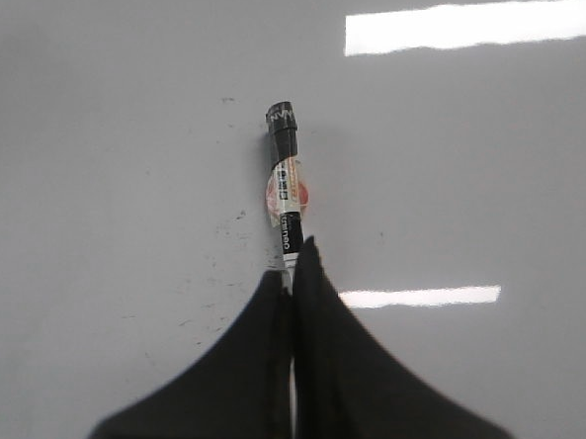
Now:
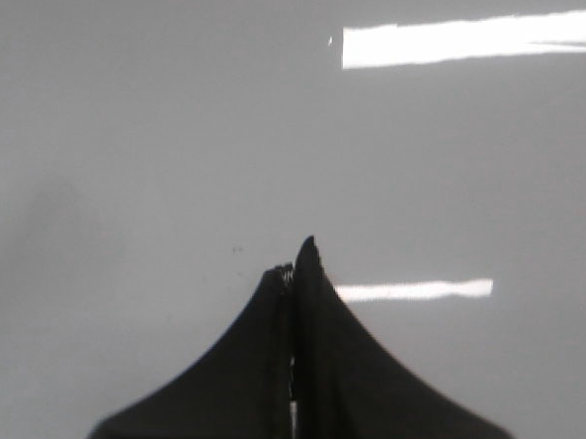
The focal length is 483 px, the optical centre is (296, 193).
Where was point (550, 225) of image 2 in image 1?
[580, 67]
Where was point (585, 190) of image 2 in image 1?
out of view
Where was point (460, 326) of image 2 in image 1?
[477, 177]
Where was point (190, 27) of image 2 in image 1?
out of view
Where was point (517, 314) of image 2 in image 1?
[543, 164]
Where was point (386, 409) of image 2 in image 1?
on the gripper
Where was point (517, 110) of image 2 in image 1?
out of view
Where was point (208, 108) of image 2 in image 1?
out of view
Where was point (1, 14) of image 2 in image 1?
out of view
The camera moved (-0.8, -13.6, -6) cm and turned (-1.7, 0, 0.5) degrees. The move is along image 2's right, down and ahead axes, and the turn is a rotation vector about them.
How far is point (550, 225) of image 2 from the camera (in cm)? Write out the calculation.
In image 1: (580, 67)
Lens distortion: small
Without the rotation = (580, 67) rotated by (1.7, 0, -0.5) degrees = (581, 49)
Shift in y = 49 - 225 = -176 px
Pixels from centre = 49 - 193 = -144 px
Depth = (focal length * move down - pixels from centre * move ahead) / shift = (483 * (-13.6) - (-144) * (-6)) / (-176) = (-6568.8 - 864) / (-176) = -7432.8 / (-176) = 42.2 cm
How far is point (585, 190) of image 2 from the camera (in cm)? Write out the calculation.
In image 1: out of view, so can't triangulate
Depth by eye ~ 43.2 cm
